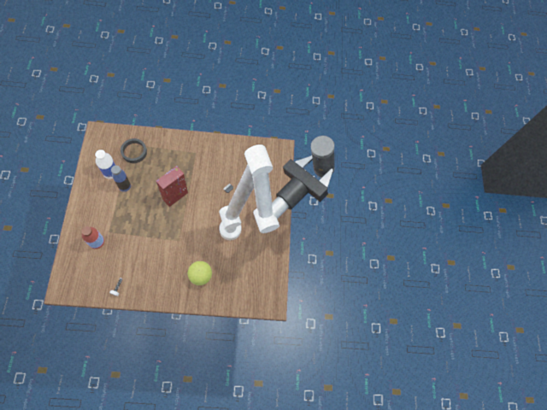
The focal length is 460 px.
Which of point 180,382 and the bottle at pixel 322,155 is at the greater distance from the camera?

Point 180,382.

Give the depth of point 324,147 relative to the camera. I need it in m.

~1.28 metres.

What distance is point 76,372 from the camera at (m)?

~2.24 metres.

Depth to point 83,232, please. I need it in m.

~1.48 metres.

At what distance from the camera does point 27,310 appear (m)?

~2.33 metres.

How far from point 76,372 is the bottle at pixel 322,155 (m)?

~1.75 metres.

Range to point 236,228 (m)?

~1.62 metres.

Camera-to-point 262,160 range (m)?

~1.18 metres.

